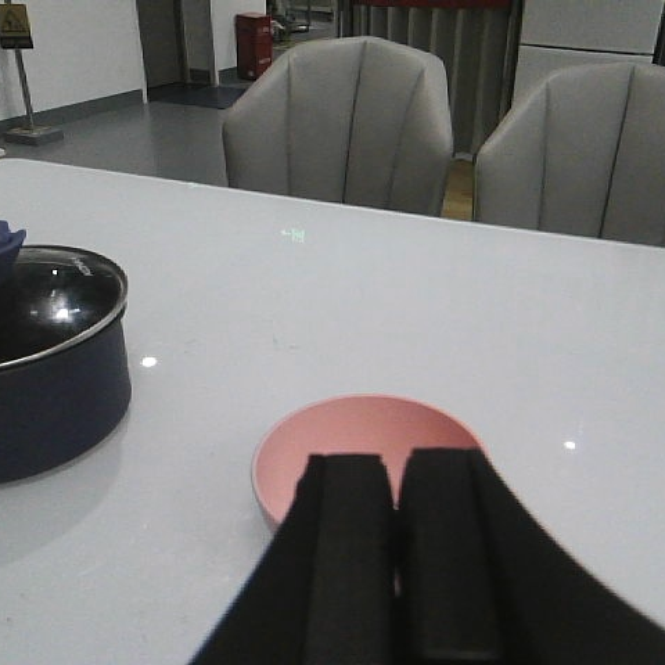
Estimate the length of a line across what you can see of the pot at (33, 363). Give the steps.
Actual size ≈ 16.6 cm
Edges: (36, 245), (36, 473)
Size in the image = 473 - 245 = 228 px
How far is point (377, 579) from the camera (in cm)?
7.9
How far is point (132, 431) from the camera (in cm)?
48.8
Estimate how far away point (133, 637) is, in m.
0.343
